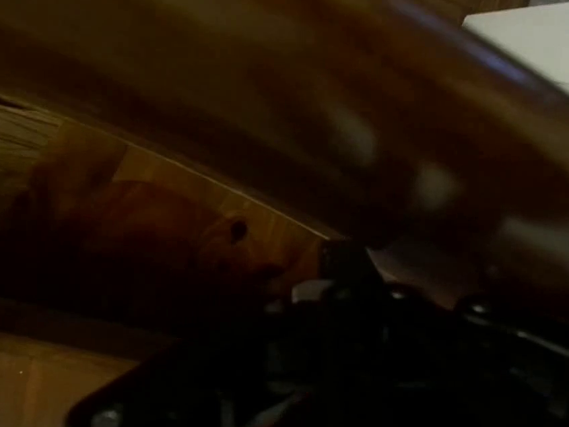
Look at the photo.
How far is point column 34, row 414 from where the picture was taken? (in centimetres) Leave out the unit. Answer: 27
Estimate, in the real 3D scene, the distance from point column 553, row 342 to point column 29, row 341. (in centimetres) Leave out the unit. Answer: 25
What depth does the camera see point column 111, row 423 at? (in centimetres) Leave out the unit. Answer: 8
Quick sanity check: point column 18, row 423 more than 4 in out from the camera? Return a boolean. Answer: True
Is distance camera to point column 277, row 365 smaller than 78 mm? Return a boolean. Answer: False
